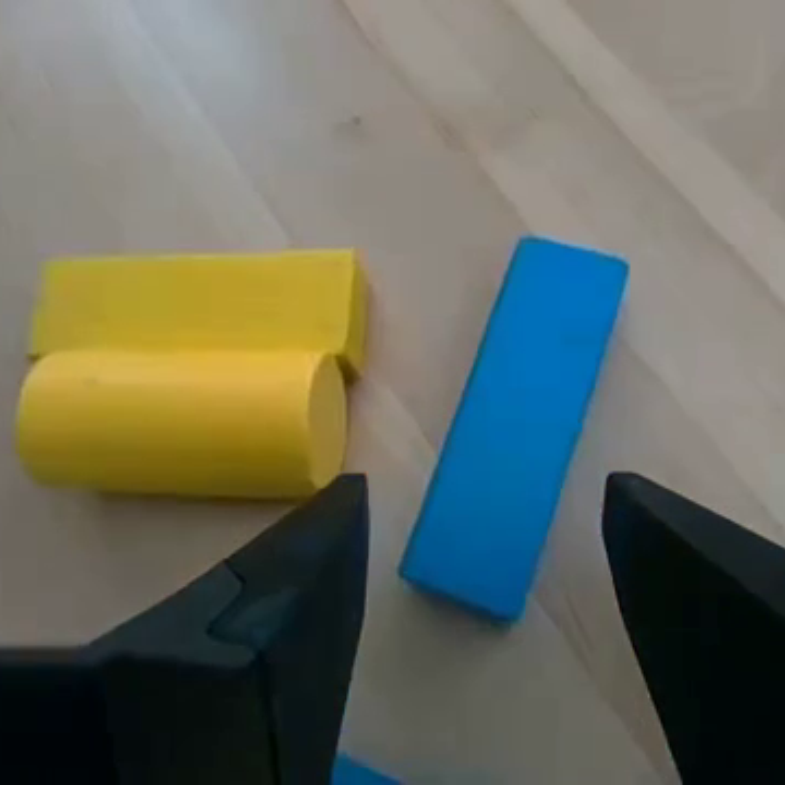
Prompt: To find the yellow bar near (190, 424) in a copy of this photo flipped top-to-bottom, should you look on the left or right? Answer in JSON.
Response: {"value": "left"}

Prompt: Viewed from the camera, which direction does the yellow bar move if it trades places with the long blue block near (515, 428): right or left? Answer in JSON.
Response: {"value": "right"}

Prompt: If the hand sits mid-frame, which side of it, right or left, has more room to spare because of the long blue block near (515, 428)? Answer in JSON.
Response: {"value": "left"}

